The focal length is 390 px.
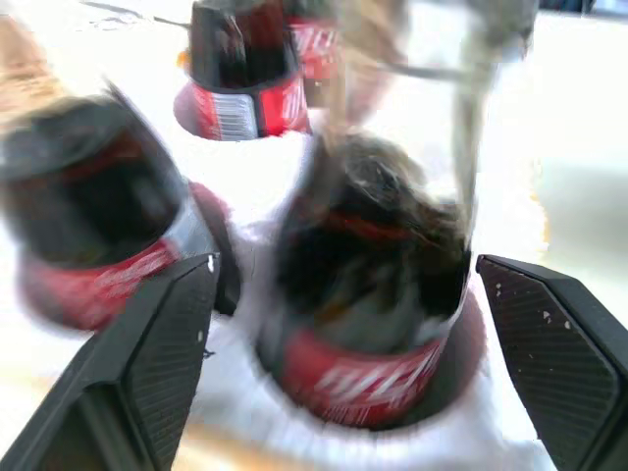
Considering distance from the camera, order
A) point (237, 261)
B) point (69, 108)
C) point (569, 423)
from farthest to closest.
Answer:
point (237, 261)
point (69, 108)
point (569, 423)

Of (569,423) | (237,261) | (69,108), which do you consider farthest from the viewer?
(237,261)

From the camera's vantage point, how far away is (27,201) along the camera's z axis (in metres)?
0.088

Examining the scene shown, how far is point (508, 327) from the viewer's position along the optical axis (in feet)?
0.289

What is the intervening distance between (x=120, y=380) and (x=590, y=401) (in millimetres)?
74

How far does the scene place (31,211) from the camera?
89 millimetres

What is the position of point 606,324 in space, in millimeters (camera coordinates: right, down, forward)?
(49, 15, 64)

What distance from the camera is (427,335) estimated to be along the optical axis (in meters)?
0.080

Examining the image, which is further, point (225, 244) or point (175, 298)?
point (225, 244)

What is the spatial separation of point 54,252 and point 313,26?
0.174 metres

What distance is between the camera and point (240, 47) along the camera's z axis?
147 mm

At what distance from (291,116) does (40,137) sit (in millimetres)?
102

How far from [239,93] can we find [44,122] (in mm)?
81

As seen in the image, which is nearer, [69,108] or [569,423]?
[569,423]

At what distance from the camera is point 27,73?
84 millimetres

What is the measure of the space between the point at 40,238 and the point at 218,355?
2.03 inches

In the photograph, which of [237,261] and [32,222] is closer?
[32,222]

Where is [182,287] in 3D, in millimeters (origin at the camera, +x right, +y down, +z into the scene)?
(-27, 10, 81)

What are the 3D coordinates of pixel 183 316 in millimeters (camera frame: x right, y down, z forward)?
(-27, 16, 80)

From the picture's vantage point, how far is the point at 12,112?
82mm

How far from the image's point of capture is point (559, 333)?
0.227 ft

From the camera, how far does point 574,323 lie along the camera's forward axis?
0.217ft

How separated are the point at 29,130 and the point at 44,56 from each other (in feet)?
0.061
